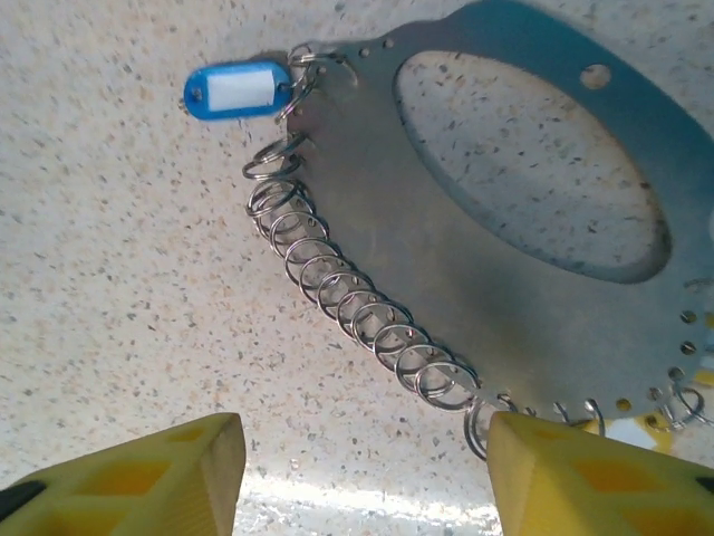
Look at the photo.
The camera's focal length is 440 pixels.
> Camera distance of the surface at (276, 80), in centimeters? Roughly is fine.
roughly 18 centimeters
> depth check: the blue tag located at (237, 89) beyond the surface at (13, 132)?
nope
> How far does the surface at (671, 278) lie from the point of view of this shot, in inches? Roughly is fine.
roughly 5 inches
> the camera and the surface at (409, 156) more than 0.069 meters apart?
yep
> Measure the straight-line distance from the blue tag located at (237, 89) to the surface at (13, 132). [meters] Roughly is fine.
roughly 0.13 meters
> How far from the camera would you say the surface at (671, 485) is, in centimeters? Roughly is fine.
roughly 6 centimeters
